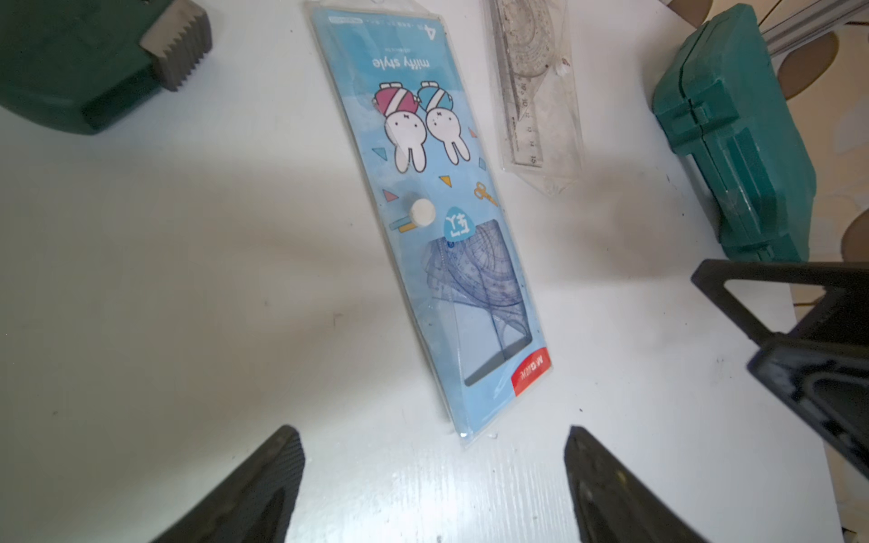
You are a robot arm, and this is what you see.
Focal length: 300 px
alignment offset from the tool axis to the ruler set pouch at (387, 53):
left: 1.0 inches / up: 4.5 inches
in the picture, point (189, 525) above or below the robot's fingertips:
below
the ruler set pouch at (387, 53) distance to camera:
6.6 inches
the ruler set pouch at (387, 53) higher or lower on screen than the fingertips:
higher
